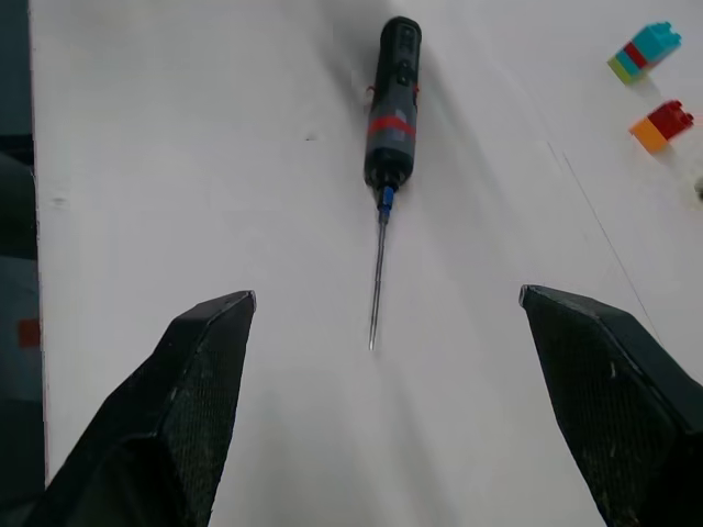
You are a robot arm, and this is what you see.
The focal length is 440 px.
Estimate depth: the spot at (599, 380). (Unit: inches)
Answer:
2.8 in
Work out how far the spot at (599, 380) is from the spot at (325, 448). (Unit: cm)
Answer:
16.6 cm
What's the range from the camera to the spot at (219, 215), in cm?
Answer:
25.0 cm
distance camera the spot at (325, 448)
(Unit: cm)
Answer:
21.2 cm
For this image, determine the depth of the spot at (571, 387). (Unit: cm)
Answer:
8.0 cm
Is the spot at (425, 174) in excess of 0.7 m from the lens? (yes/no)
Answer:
no
